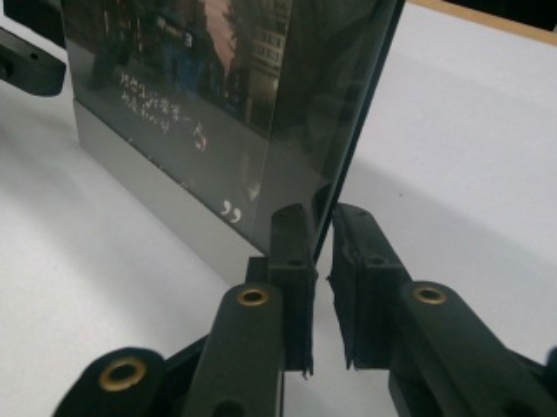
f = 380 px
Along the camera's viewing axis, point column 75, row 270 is 6.2 inches out.
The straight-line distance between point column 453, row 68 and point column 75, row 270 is 11.0 inches.
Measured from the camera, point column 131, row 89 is 6.0 inches away.
